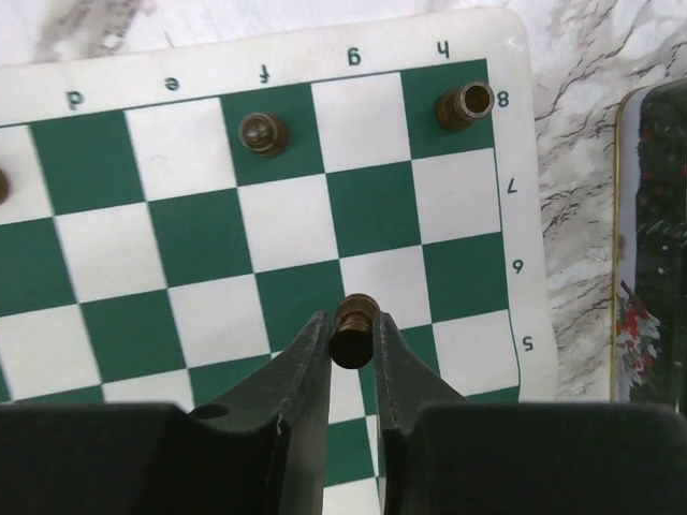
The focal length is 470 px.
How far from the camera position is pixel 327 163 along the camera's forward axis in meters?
0.20

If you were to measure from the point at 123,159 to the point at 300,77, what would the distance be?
3.07 inches

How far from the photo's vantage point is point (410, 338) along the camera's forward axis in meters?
0.21

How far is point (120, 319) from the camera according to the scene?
8.01 inches

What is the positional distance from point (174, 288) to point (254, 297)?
0.03m

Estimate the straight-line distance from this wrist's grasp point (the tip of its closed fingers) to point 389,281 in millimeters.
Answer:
61

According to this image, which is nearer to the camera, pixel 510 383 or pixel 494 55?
pixel 494 55

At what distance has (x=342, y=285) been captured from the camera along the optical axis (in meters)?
0.21

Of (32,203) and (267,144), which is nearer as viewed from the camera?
(267,144)

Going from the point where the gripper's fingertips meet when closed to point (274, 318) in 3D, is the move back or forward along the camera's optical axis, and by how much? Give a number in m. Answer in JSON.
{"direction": "forward", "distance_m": 0.058}

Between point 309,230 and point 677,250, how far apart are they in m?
0.15

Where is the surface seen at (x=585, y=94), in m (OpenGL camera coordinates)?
(0.107, 0.072, -0.198)

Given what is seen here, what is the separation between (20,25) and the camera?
0.18 m

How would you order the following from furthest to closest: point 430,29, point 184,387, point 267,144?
point 184,387
point 430,29
point 267,144

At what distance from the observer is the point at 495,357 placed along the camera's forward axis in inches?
8.43

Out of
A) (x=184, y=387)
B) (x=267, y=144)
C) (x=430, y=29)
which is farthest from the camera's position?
(x=184, y=387)

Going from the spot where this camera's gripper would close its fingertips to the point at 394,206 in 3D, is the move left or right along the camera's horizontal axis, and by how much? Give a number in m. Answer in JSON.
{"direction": "right", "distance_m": 0.019}

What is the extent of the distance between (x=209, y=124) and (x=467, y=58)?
110 millimetres

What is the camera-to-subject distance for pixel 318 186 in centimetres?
19.8

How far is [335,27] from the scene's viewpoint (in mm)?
188

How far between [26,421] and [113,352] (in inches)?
7.44

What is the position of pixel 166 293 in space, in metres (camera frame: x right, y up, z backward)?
(-0.075, -0.015, -0.202)

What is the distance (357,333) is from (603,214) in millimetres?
147

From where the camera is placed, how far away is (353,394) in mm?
213

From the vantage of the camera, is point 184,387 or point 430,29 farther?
point 184,387

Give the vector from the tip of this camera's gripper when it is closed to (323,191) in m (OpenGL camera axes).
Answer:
(-0.011, 0.048, -0.050)

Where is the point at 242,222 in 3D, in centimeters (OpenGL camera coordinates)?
(-4.2, 1.5, -19.9)
